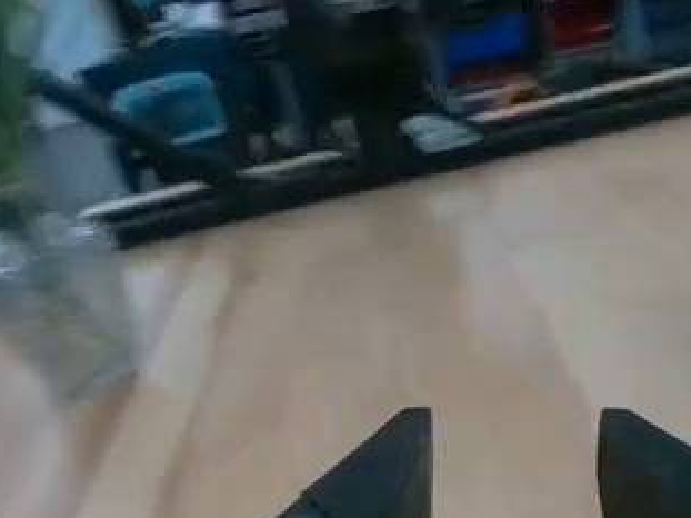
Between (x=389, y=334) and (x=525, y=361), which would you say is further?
(x=389, y=334)

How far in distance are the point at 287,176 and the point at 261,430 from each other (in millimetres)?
397

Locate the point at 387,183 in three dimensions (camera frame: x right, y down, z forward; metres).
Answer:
(0.041, -0.069, 0.672)

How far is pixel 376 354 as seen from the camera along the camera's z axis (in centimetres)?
39.8

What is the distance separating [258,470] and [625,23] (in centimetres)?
352.5

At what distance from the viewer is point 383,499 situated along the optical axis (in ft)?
0.237

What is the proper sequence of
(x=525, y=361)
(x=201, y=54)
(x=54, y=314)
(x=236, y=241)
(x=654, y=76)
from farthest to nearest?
(x=201, y=54), (x=654, y=76), (x=236, y=241), (x=54, y=314), (x=525, y=361)

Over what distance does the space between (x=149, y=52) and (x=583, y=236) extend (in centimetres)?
226.2

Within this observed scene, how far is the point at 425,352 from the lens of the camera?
386mm

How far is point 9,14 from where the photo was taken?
392mm

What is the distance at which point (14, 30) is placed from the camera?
397 millimetres

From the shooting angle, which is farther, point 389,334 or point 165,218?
point 165,218

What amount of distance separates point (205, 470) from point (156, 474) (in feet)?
0.084

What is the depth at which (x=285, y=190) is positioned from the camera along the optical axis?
26.41 inches

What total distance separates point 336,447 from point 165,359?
17.4 centimetres

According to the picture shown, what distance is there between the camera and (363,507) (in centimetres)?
7.0

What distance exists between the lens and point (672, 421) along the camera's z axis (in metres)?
0.280

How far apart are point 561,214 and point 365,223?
0.166 metres

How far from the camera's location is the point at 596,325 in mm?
364

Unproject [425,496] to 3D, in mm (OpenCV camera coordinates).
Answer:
(10, 29, 86)

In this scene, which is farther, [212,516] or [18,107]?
[18,107]

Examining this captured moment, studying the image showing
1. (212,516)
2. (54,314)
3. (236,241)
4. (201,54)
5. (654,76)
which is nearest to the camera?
(212,516)

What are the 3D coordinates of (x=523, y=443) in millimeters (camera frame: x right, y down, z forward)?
(76, 79, 296)
